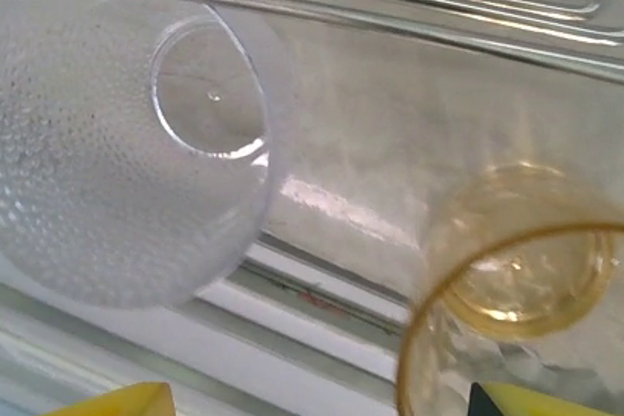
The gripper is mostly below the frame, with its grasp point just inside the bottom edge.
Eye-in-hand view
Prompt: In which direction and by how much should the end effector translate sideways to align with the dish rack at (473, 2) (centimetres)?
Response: right: 4.5 cm

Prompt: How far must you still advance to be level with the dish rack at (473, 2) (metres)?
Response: about 0.113 m

